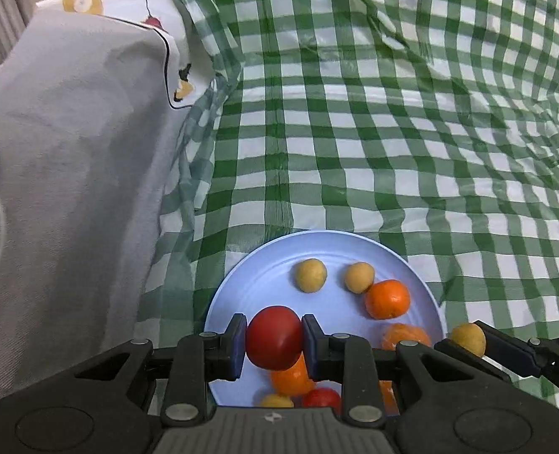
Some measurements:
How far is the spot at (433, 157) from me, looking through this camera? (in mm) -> 359 mm.
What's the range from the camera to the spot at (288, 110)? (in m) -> 0.402 m.
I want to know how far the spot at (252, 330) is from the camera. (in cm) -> 12.8 cm.
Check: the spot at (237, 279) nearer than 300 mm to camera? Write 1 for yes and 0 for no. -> 1
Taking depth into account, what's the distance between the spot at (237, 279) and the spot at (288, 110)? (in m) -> 0.255 m.
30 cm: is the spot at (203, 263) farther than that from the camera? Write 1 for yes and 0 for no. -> 0
